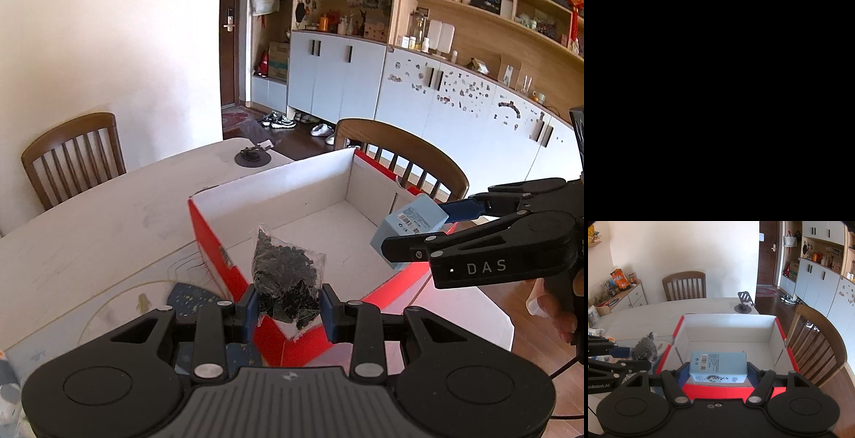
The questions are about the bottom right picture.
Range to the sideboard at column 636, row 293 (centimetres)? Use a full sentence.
From the lens, the sideboard at column 636, row 293 is about 104.0 centimetres away.

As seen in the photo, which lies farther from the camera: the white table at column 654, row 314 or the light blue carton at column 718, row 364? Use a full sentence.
Between the white table at column 654, row 314 and the light blue carton at column 718, row 364, the one lying at greater depth is the white table.

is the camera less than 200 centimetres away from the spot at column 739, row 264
Yes.

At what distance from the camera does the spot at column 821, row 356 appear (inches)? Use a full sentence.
Along the camera's viewing axis, the spot at column 821, row 356 is 19.2 inches out.

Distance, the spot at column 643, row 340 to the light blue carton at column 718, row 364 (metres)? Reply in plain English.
Straight-line distance, the spot at column 643, row 340 to the light blue carton at column 718, row 364: 0.129 metres.

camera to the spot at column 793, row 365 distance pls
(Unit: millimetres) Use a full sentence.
Relative to the camera, the spot at column 793, row 365 sits at a depth of 221 millimetres.

